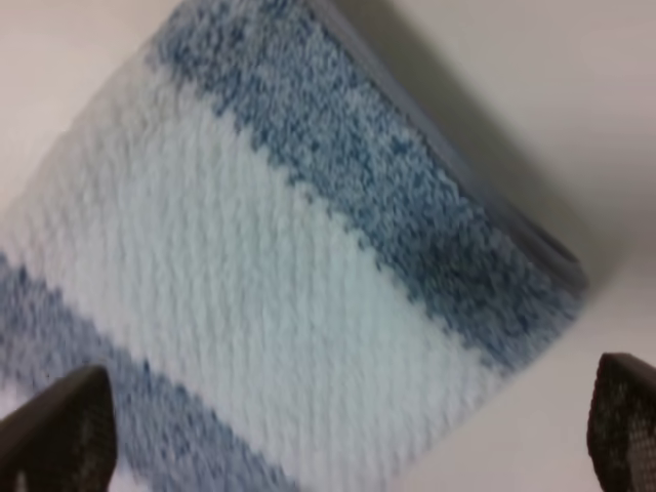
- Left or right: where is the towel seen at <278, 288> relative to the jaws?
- Left
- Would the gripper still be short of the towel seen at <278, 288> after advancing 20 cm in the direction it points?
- No
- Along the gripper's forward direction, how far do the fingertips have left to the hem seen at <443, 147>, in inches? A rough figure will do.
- Approximately 4 in
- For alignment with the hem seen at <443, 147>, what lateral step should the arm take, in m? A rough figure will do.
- 0.04 m right
